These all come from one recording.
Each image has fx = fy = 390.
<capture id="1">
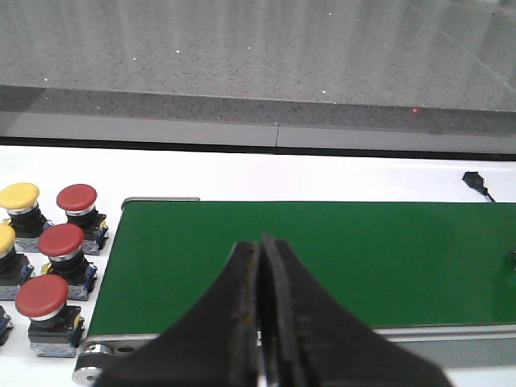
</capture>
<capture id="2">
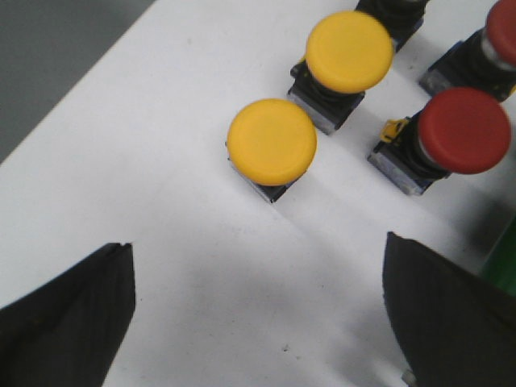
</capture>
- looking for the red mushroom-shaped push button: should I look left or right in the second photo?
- Right
